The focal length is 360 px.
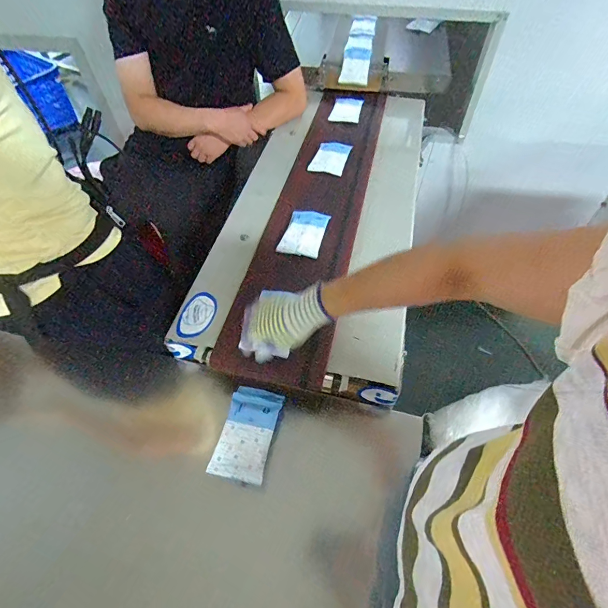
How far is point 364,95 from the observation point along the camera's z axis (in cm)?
111.2

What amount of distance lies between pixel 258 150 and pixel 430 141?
0.611 m

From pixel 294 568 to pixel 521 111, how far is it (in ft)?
4.865

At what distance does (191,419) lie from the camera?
39.91 inches

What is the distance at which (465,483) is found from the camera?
37.2 centimetres

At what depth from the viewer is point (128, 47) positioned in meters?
0.984

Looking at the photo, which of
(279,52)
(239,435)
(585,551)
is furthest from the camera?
(279,52)

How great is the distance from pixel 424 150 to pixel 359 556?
131.1 centimetres

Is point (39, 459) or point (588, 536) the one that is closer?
point (588, 536)

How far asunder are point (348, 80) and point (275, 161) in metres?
0.387

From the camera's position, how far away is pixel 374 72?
109.4cm

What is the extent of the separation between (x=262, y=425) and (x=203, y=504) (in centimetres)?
56.6

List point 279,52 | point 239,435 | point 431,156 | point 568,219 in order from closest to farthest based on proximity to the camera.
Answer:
1. point 239,435
2. point 279,52
3. point 431,156
4. point 568,219

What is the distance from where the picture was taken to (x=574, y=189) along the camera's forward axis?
137.1 centimetres

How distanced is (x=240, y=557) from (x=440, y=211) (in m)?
1.420

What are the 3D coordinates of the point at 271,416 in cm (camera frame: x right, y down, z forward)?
(-5.5, 18.6, 59.9)

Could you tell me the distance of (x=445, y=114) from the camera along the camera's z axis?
1.175 meters

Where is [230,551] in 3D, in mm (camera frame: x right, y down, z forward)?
(-195, 658, 961)

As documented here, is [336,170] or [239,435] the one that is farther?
[336,170]

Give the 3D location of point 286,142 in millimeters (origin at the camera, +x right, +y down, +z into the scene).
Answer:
(-50, -455, 1015)

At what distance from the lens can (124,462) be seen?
3.181 feet

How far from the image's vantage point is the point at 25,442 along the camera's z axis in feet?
2.944
